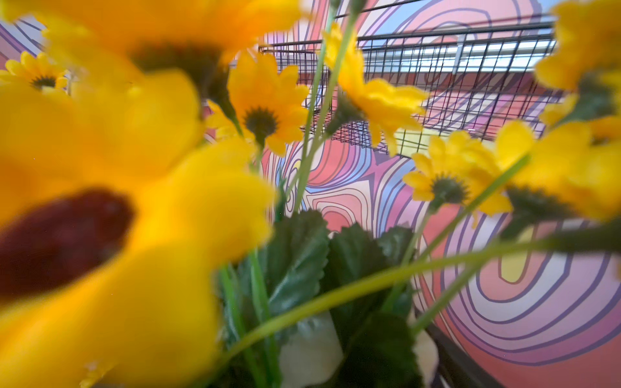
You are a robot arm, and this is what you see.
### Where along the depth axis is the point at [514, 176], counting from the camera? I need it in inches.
about 3.1 inches

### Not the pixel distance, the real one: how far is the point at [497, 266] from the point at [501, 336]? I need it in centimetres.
about 11.6 centimetres

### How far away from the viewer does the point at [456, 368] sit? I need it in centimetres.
about 6.1 centimetres

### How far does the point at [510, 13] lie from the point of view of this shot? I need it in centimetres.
about 25.6 centimetres

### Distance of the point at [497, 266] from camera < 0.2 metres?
no

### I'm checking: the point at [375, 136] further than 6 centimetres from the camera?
yes

